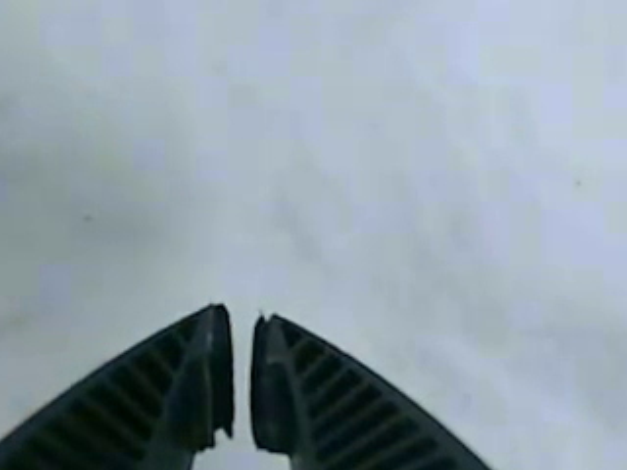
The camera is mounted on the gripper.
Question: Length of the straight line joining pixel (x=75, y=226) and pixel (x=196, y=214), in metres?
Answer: 0.023 metres

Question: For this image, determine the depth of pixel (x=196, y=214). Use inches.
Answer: 6.3 inches

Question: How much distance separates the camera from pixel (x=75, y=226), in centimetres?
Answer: 16.1 centimetres

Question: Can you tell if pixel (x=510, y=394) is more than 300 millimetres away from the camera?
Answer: No

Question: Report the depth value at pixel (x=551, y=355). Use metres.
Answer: 0.172 metres

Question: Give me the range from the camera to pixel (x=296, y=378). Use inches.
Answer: 4.5 inches

